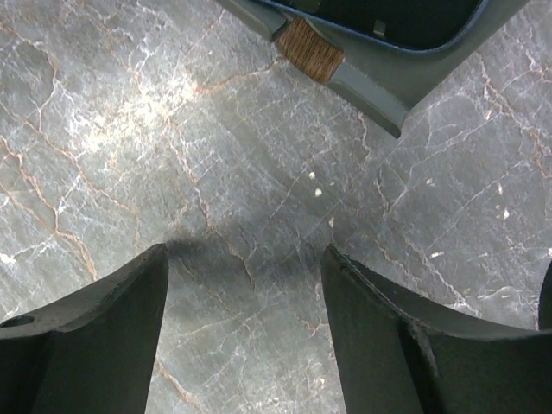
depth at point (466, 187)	15.6 centimeters
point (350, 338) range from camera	11.0 centimeters
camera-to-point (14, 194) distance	14.3 centimeters
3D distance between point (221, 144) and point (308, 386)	11.1 centimeters
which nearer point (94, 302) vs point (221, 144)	point (94, 302)
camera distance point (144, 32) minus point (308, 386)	-2.8 centimeters
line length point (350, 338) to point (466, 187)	8.5 centimeters
